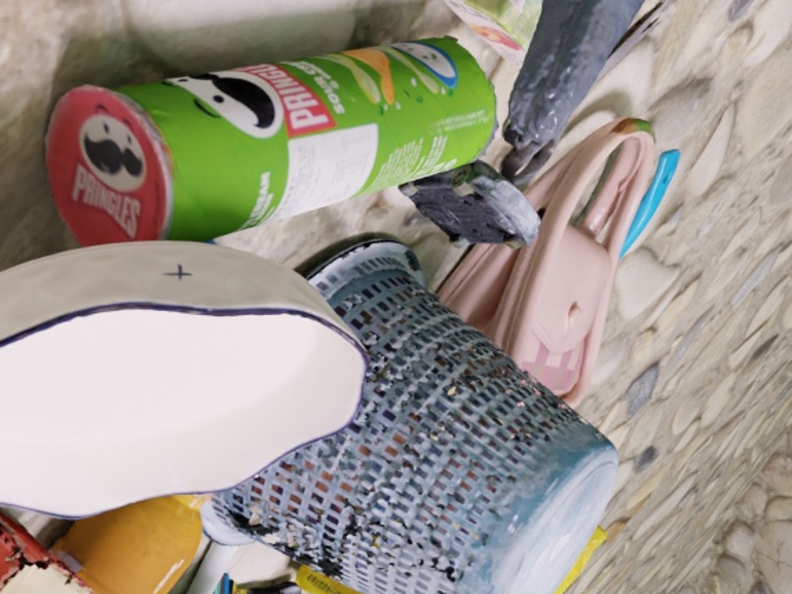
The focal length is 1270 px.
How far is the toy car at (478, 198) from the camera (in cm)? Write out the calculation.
Edges: (399, 186), (537, 234)
Real span parallel to the image plane ≈ 8.3 cm
Span in the image = √((537 - 399)² + (234 - 186)²) = 146 px
Depth = focal length · real span / span in the image = 1270 · 8.3 / 146 = 72.2 cm
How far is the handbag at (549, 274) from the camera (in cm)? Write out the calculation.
Edges: (646, 121), (481, 332)
Real span parallel to the image plane ≈ 20.2 cm
Span in the image = √((646 - 481)² + (332 - 121)²) = 268 px
Depth = focal length · real span / span in the image = 1270 · 20.2 / 268 = 95.7 cm
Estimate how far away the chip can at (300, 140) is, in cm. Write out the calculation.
Edges: (47, 178), (495, 114)
Real span parallel to the image plane ≈ 20.7 cm
Span in the image = √((495 - 47)² + (178 - 114)²) = 453 px
Depth = focal length · real span / span in the image = 1270 · 20.7 / 453 = 58.0 cm
